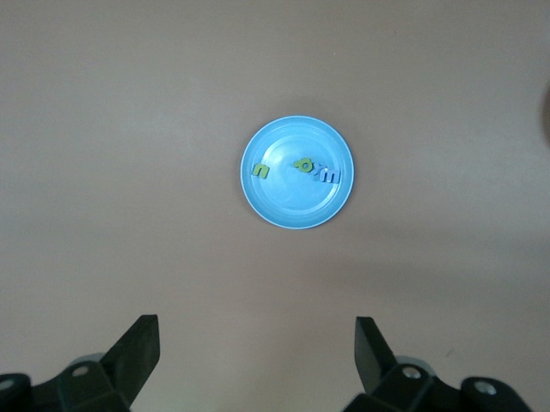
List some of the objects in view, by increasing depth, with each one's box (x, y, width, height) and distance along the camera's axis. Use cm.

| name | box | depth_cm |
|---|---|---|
| blue letter m | [319, 168, 21, 16] | 60.3 |
| green letter n | [252, 164, 18, 15] | 60.7 |
| blue plate | [241, 116, 113, 113] | 61.0 |

